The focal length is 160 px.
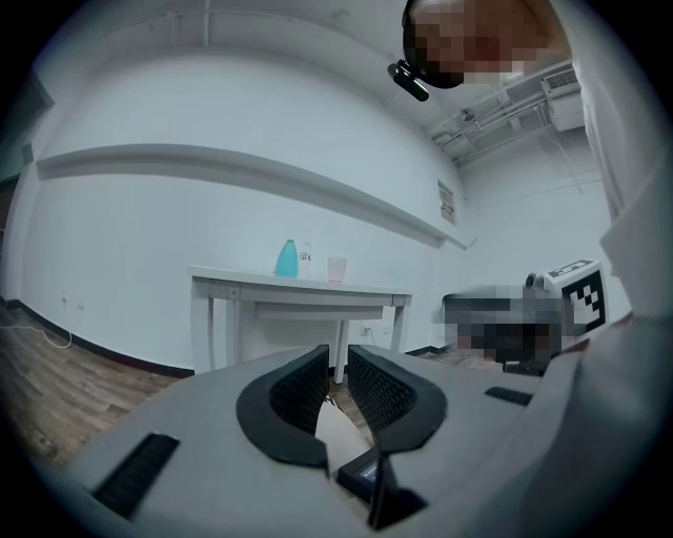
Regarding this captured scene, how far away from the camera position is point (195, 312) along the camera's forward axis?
0.318 m

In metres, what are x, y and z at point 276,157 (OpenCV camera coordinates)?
(-0.386, -0.706, 0.846)

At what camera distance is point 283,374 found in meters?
0.069

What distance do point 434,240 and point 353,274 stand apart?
1300 mm

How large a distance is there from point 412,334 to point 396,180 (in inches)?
63.22

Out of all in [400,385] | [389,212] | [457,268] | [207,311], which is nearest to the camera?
[400,385]

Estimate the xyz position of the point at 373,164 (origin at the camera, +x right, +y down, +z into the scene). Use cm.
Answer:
(31.8, -90.4, 121.4)

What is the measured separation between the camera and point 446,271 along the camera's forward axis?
1799 millimetres

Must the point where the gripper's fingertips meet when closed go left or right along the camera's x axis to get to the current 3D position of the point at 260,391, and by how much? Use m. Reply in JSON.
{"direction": "left", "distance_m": 0.041}

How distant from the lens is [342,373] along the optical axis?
105.3 centimetres

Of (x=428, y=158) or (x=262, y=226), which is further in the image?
(x=428, y=158)

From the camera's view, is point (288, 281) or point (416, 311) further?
point (416, 311)

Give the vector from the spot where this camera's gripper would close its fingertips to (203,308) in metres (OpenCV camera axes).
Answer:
(-0.350, 0.049, 0.220)

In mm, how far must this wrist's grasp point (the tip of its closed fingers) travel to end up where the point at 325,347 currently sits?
18

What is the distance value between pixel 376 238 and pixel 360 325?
0.762 metres

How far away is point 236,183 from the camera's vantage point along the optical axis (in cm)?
86.9

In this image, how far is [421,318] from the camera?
1.638m

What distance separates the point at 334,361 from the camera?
1117mm

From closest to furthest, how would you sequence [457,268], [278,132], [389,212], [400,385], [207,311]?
1. [400,385]
2. [207,311]
3. [278,132]
4. [389,212]
5. [457,268]

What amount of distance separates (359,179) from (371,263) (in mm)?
690

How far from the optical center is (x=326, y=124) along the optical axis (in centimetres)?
102.2

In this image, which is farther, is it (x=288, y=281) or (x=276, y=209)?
(x=276, y=209)

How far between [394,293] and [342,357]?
0.747 metres

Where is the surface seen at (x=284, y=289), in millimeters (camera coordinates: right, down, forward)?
(-147, 59, 427)

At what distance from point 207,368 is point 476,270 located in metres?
2.851

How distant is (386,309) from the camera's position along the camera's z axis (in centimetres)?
136.9

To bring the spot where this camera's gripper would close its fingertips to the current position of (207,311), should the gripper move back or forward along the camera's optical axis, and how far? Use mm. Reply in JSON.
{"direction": "forward", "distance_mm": 225}
